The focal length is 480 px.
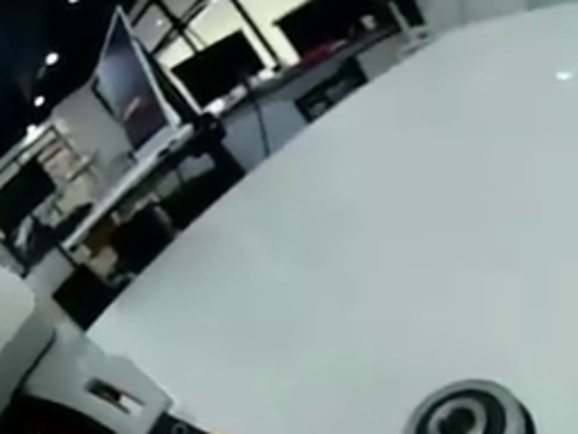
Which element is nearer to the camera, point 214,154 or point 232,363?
point 232,363

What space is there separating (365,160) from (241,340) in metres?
0.248

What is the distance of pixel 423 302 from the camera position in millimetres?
228

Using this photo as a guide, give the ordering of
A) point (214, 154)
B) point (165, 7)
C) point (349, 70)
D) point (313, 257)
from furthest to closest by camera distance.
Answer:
point (165, 7) → point (349, 70) → point (214, 154) → point (313, 257)

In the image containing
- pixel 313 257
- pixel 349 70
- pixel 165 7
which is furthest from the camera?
pixel 165 7

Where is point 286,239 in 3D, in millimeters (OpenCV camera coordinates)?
(-2, 19, 407)

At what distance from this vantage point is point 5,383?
141 mm

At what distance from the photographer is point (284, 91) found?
6.830 feet

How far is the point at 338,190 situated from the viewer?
0.441 metres

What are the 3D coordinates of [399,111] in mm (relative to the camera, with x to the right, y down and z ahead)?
(134, -140, 587)

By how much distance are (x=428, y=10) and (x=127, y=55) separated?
186.6 centimetres

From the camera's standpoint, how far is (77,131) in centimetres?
478.5

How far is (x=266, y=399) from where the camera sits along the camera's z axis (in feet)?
0.760

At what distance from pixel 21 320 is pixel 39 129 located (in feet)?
17.464

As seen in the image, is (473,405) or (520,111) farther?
(520,111)

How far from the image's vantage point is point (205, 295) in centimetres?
40.9

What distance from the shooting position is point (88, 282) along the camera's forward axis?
11.084ft

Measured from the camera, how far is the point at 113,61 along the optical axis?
2.683ft

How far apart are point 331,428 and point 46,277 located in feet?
11.895

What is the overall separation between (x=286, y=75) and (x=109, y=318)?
1861 millimetres

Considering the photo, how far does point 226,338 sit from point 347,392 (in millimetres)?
135

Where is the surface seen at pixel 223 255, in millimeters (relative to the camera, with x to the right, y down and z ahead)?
(-65, 37, 473)

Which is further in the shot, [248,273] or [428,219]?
[248,273]
